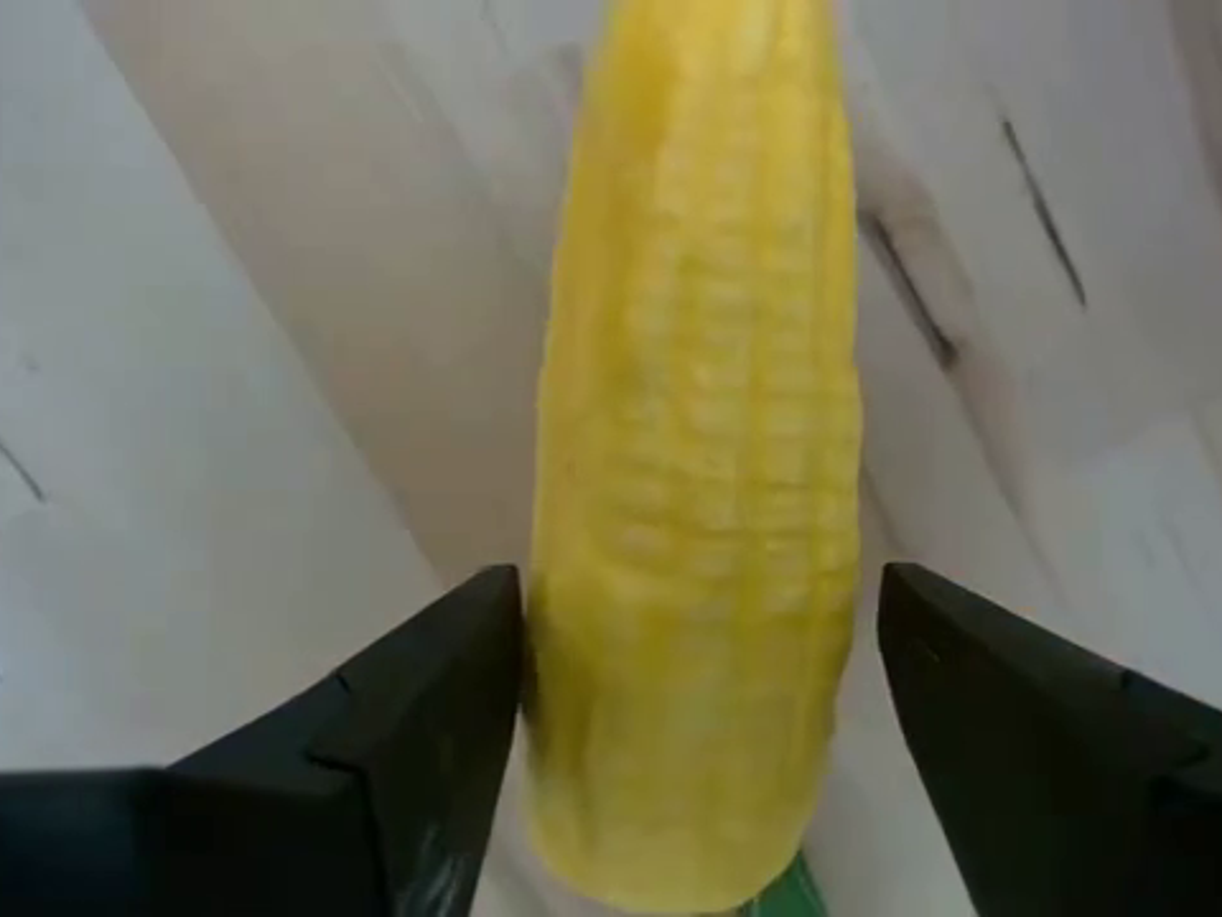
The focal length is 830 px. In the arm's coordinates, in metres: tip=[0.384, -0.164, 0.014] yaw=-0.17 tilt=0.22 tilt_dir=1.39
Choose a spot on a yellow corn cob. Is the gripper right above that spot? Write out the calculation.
Yellow corn cob: pixel (688, 459)
Spot straight below the gripper: (704, 605)
Error right in the picture ≈ -0.004 m
Error up in the picture ≈ 0.022 m
Picture right, in the arm's axes = (cos(yaw), sin(yaw)) = (cos(-0.17), sin(-0.17)) = (0.986, -0.169)
Picture up, in the arm's axes = (-sin(yaw), cos(yaw)) = (0.169, 0.986)
Move = error right × picture right + error up × picture up = -0.004 × (0.986, -0.169) + 0.022 × (0.169, 0.986) = (0.000, 0.022) m
Target = tip + move = (0.384, -0.164) + (0.000, 0.022) = (0.384, -0.142) m
Distance to move = √(0.000² + 0.022²) = 0.022 m
Lined up (within 0.02 m)? 0.022 ≥ 0.02, so no
